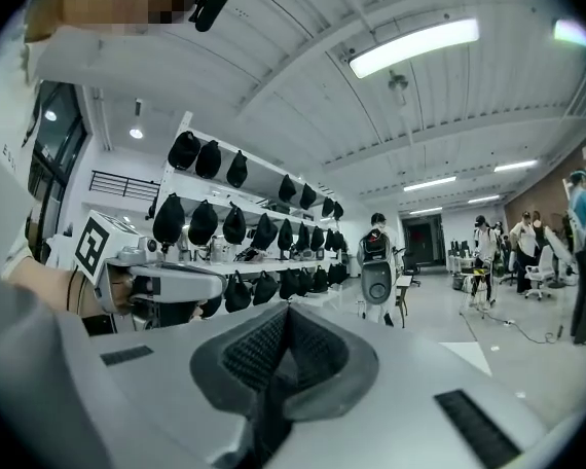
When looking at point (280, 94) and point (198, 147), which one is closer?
point (198, 147)

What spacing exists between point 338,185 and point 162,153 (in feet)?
13.09

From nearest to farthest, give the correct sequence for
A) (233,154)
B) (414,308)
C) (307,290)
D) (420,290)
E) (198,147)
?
(198,147) < (233,154) < (307,290) < (414,308) < (420,290)

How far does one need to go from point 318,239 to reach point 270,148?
1853mm

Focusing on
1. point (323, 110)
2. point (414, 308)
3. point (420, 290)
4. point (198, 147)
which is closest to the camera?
point (198, 147)

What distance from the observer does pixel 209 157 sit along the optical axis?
0.79m

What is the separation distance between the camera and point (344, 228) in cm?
465.6

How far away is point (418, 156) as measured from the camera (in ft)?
7.63

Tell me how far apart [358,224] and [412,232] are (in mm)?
2200

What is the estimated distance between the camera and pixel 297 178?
4.862 feet

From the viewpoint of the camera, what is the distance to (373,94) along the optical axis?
4.250ft

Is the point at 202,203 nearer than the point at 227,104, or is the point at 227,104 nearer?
the point at 202,203

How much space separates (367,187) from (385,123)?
2.29 metres

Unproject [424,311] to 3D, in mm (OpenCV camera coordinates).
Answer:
(2267, 1365, 2089)

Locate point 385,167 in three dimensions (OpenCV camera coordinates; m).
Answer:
(1.978, -1.423, 2.859)

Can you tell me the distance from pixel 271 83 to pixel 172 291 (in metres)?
1.80

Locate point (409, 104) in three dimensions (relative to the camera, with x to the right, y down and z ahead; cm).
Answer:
(149.2, -162.7, 130.6)

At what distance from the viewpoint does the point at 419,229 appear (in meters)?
4.50

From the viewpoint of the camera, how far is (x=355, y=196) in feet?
14.30

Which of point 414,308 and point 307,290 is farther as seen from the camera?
point 414,308

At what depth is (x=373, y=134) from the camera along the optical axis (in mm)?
1978

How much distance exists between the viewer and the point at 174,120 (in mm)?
1548

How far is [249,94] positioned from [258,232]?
65.58 inches
